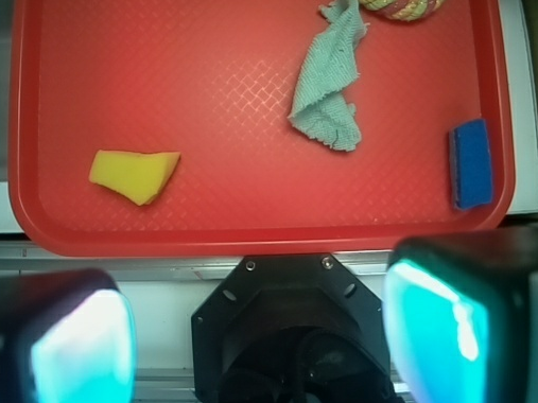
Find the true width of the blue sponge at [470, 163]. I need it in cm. 3.2 cm
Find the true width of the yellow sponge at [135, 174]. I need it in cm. 3.7 cm
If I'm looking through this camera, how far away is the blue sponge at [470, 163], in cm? 26.4 cm
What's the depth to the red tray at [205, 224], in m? 0.274 m
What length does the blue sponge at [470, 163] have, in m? 0.067 m
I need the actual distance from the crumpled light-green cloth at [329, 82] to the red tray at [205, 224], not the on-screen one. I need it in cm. 14.1 cm
